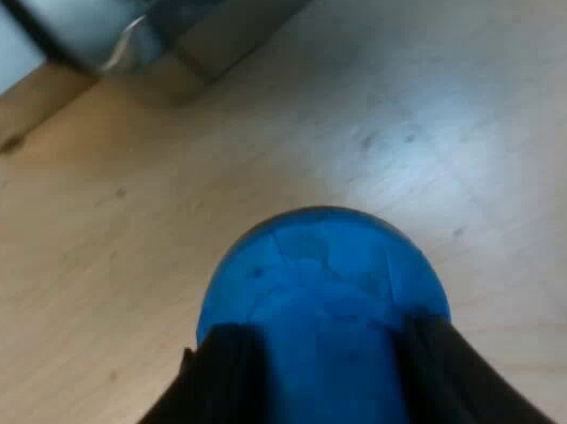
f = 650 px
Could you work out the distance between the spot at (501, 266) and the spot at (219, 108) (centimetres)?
around 11.7 cm
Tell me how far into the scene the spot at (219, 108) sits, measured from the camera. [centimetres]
around 23.2 cm
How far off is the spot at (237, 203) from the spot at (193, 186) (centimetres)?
around 1.7 cm
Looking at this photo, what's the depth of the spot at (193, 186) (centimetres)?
around 23.4 cm
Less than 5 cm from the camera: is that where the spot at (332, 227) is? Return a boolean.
false
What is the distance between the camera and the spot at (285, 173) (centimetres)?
around 23.3 cm
